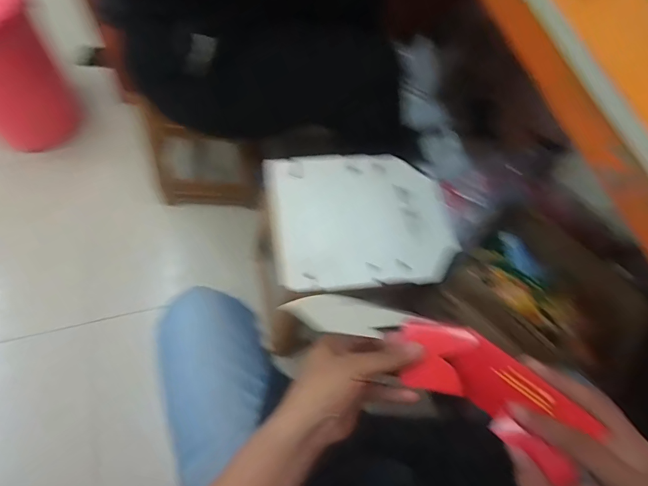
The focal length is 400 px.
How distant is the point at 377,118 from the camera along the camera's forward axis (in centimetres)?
89.5

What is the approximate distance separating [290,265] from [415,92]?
0.803 m

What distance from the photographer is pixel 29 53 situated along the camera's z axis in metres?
1.160

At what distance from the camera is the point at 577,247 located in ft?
3.208

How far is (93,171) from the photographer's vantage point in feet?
5.067

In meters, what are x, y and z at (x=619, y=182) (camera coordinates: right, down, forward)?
(0.348, -0.073, 0.518)

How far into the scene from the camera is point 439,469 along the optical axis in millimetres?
562

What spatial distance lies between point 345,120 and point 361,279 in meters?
0.362

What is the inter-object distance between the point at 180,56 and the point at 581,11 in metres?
0.680

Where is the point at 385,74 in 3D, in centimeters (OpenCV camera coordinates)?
(11.9, -33.8, 81.4)

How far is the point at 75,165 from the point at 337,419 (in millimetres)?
1597

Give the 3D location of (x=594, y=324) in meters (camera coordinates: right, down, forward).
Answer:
(0.587, 0.177, 0.956)

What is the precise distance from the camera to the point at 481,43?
1195 mm

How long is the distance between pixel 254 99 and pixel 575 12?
1.911ft

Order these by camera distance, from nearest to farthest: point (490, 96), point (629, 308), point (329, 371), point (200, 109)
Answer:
1. point (329, 371)
2. point (200, 109)
3. point (629, 308)
4. point (490, 96)

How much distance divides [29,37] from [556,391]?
1.539 m

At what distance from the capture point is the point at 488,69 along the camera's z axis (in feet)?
4.086

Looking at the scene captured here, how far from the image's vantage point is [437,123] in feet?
4.300

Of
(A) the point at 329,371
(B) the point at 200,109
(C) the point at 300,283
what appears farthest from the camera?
(B) the point at 200,109

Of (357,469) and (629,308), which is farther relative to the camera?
(629,308)

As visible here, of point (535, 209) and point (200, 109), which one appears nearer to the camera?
point (200, 109)

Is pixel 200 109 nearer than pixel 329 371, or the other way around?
pixel 329 371

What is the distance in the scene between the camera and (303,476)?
1.143ft
